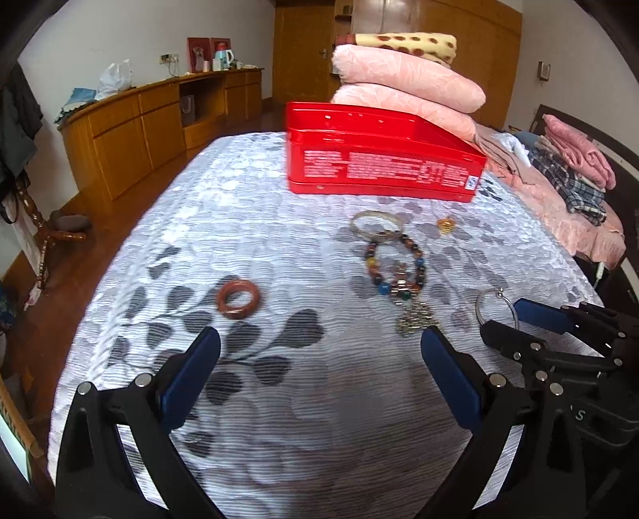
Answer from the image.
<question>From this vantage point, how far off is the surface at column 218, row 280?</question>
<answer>15.9 cm.</answer>
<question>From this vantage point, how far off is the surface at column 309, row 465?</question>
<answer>8.4 cm.</answer>
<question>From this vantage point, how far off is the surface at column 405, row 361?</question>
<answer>12.6 cm.</answer>
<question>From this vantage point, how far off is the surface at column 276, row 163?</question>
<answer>30.7 cm.</answer>
